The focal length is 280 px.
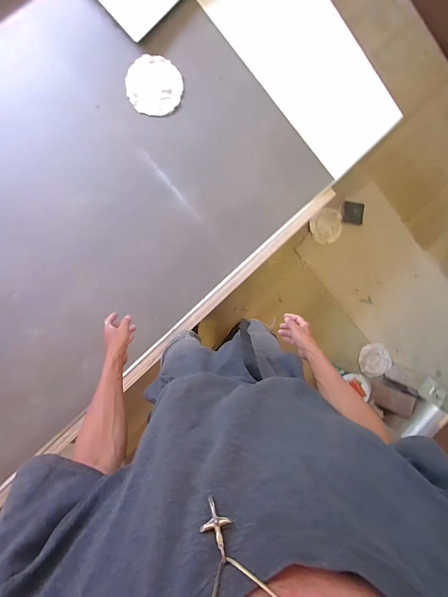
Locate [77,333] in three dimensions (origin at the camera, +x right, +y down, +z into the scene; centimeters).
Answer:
(-53.5, 12.8, 103.2)

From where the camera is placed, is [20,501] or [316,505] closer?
[316,505]

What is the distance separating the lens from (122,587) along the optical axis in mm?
164

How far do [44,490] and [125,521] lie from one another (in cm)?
12.2

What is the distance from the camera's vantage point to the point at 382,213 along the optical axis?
1472 mm

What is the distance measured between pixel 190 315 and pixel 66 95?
33.43 inches

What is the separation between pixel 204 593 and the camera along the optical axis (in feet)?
0.487

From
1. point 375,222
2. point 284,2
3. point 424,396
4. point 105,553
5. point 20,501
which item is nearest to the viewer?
point 105,553

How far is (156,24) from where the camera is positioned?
2.978 feet

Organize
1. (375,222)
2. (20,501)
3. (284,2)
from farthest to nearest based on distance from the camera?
1. (375,222)
2. (284,2)
3. (20,501)

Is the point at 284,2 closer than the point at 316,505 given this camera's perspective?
No

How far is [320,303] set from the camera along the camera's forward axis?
1.513 metres

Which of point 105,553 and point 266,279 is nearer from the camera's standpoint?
point 105,553

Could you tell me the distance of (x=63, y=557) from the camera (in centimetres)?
20.0

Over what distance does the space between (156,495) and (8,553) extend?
4.15 inches

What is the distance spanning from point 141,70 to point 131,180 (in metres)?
0.343

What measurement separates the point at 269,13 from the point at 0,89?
926 mm

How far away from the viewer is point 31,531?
218mm

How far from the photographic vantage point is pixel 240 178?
105.0 centimetres

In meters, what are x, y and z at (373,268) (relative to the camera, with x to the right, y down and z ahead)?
(0.813, -0.165, 1.538)

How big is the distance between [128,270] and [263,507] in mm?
995

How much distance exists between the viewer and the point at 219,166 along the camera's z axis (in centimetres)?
103.4

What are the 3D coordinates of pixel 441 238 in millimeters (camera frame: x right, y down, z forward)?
(1185, -324, 1542)
